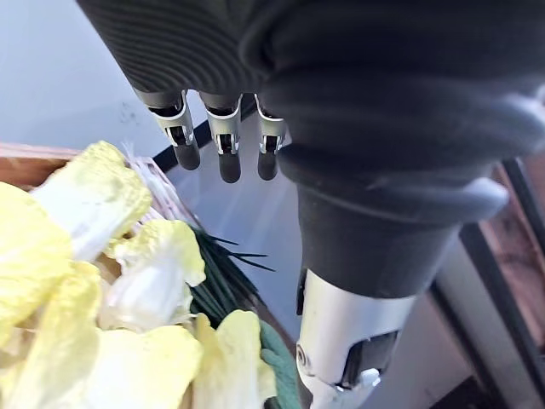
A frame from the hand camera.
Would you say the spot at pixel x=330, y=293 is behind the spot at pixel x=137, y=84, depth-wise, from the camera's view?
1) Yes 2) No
2
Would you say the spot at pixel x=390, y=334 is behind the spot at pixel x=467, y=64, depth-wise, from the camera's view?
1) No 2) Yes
2
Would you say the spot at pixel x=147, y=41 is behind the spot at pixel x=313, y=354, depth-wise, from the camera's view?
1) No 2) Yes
1
